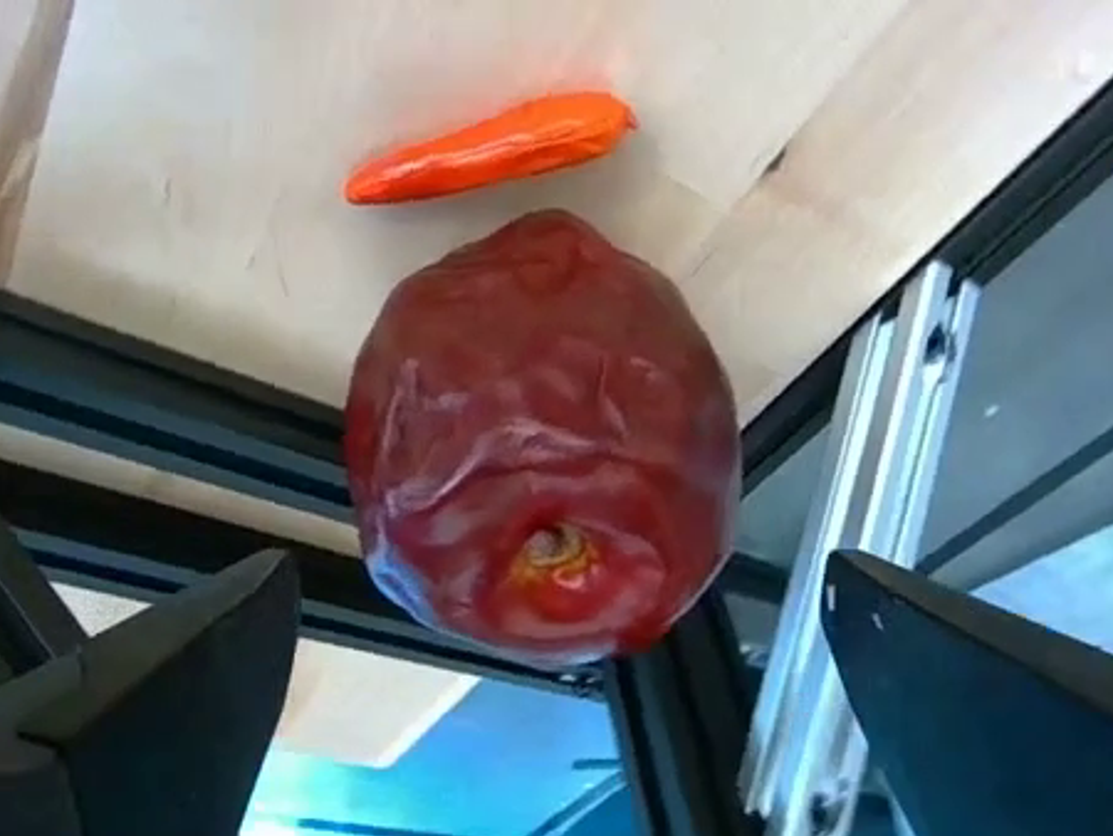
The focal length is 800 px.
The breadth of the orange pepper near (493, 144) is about 1.3 centimetres.
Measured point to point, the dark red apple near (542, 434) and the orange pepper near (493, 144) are 6.8 centimetres apart.
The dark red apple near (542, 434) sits 12.3 centimetres from the camera.
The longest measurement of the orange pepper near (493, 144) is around 6.0 centimetres.
